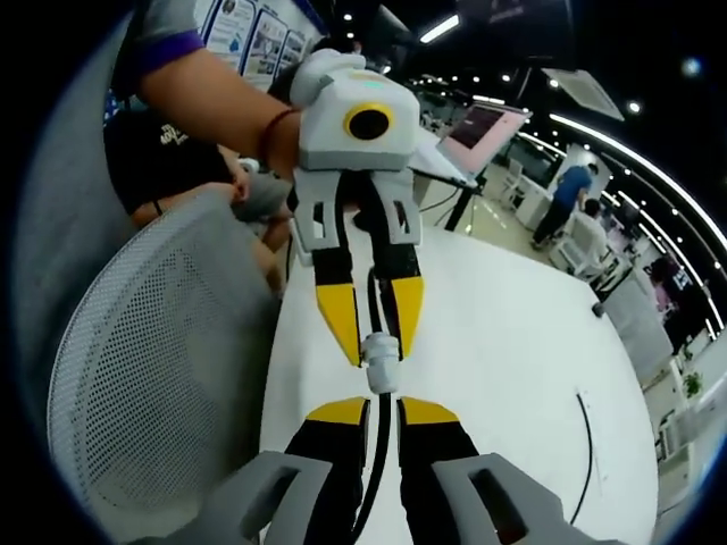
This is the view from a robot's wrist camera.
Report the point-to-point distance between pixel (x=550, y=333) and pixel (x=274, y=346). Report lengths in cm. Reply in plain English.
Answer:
It's about 56.8 cm.
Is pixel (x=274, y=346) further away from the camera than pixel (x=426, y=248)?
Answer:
no
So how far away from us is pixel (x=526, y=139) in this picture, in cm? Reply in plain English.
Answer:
Approximately 418.9 cm.
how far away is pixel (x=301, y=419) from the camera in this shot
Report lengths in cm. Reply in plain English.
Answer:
It's 21.5 cm away.
